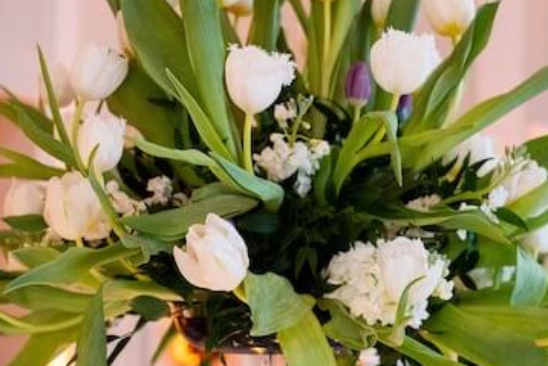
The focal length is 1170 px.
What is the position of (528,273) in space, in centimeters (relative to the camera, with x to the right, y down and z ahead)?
(31, 11, 140)

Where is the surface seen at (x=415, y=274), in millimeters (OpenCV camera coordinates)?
(150, 98, 1242)

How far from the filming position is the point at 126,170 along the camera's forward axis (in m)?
1.50

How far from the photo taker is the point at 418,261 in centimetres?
125

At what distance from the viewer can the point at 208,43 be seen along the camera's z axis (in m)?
1.36

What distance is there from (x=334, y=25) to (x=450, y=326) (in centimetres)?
46

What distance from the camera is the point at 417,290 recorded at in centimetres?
124

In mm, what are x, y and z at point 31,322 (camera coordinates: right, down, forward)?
(-310, 178, 1502)

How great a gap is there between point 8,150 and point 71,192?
9.4 inches

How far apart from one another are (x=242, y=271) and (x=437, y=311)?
0.30 m

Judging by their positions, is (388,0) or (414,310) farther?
(388,0)

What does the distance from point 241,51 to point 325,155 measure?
0.62 feet

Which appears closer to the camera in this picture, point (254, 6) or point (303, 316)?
point (303, 316)

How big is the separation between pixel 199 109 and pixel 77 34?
830 cm

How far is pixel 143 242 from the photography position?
1282 mm

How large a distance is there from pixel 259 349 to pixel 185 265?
27 cm

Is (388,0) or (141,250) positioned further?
(388,0)

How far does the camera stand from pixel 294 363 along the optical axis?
1.22m

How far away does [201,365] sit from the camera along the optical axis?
1.62m

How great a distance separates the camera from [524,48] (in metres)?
10.5

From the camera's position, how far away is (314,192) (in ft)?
4.61
